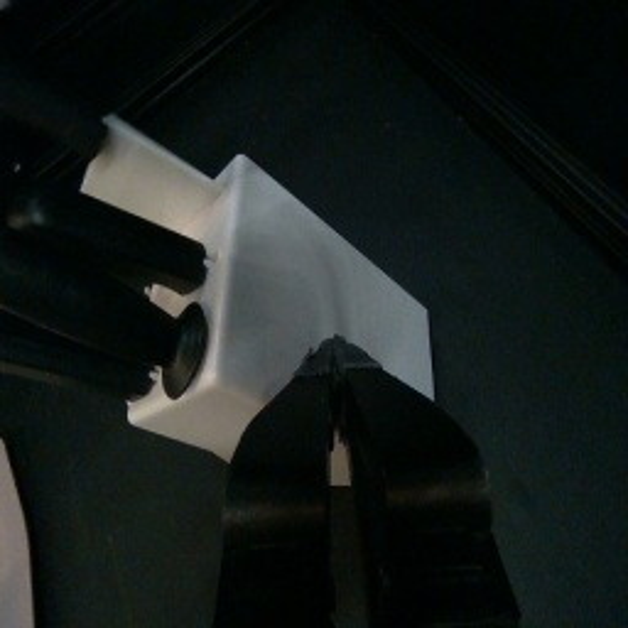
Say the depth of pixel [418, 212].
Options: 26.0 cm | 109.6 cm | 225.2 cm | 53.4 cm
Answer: 26.0 cm
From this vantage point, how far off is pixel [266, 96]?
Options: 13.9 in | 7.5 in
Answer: 13.9 in
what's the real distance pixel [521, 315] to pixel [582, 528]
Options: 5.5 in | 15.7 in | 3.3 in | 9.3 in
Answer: 3.3 in
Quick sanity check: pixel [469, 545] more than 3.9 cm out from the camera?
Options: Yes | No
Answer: Yes
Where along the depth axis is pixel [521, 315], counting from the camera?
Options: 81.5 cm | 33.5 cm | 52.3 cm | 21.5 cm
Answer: 21.5 cm
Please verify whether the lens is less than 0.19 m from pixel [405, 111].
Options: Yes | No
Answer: No
